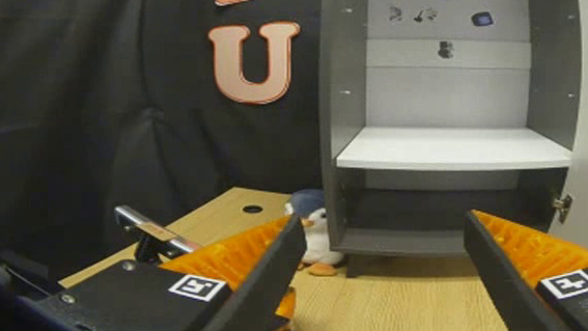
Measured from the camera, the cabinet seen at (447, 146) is 54 centimetres away.
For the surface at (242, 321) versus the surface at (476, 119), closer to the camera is the surface at (242, 321).
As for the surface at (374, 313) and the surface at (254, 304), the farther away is the surface at (374, 313).
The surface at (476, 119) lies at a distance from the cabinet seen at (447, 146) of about 22 centimetres.
